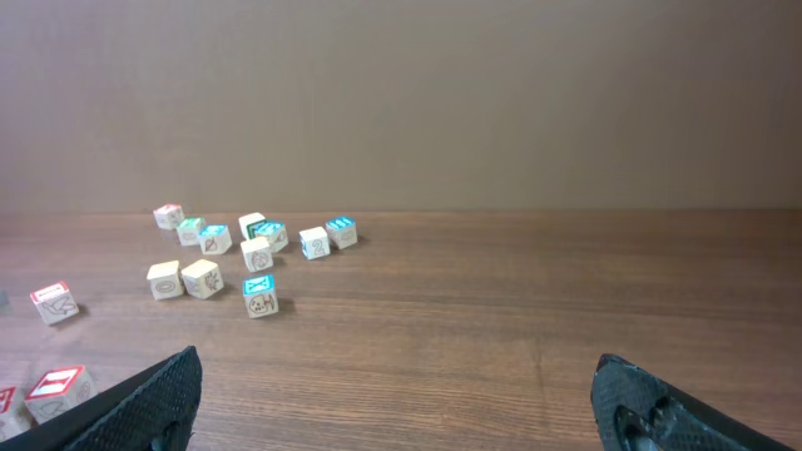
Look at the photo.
The Euclidean distance from the gripper fingertips to the small wooden cube at (202, 276) is 16.3 in.
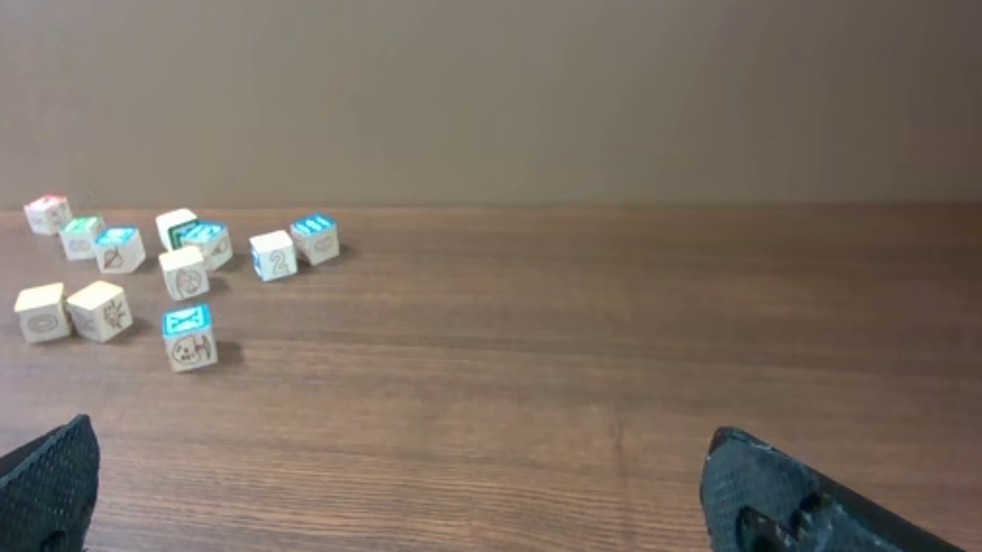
The Euclidean distance from the gripper fingertips to the small wooden cube at (99, 308) is 16.3 in.
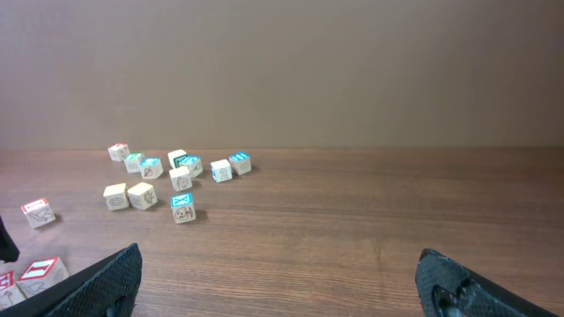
The Euclidean distance from the gripper fingertips to the small wooden cube at (142, 194) is 16.3 in.
